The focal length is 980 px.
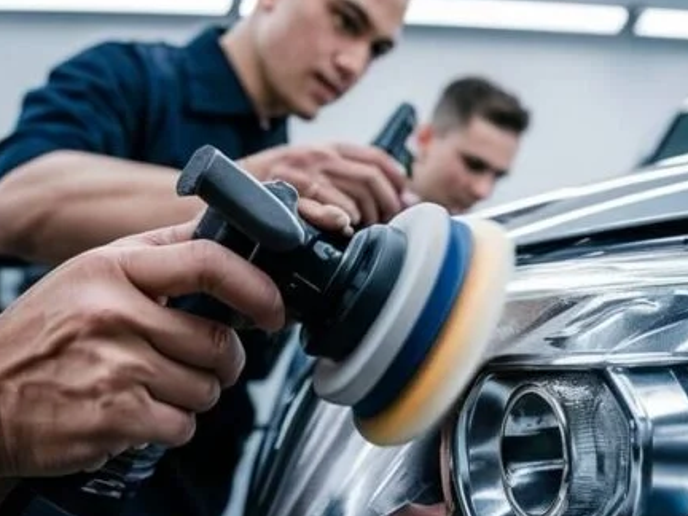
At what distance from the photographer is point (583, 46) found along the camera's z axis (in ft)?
16.8

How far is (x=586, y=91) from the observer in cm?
516

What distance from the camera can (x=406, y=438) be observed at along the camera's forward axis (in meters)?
0.54

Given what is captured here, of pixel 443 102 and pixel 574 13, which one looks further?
pixel 574 13

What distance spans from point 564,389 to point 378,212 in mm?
619

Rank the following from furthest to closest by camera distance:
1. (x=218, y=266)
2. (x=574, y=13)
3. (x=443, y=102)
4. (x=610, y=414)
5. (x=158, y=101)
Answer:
1. (x=574, y=13)
2. (x=443, y=102)
3. (x=158, y=101)
4. (x=218, y=266)
5. (x=610, y=414)

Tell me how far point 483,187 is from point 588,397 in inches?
108

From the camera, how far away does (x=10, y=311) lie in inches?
24.5

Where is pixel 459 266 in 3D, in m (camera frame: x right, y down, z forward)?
(0.06, 0.00, 0.52)

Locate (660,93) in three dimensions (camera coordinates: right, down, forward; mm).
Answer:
(1698, -890, 5148)

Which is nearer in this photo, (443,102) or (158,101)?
(158,101)

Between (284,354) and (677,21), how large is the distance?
390cm

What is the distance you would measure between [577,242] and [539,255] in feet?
0.09

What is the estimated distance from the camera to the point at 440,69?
4.99 metres

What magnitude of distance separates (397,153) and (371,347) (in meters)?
0.69

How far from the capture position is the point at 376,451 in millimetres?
617

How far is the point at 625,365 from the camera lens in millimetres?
460

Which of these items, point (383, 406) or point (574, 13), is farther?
point (574, 13)

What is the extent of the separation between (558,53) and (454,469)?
4.86 m

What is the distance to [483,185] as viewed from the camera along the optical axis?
10.5 feet

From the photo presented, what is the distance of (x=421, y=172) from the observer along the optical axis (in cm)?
307

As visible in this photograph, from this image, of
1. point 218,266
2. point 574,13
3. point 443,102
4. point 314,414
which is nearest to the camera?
point 218,266

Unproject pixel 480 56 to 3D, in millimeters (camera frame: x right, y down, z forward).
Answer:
(704, -1037, 5046)
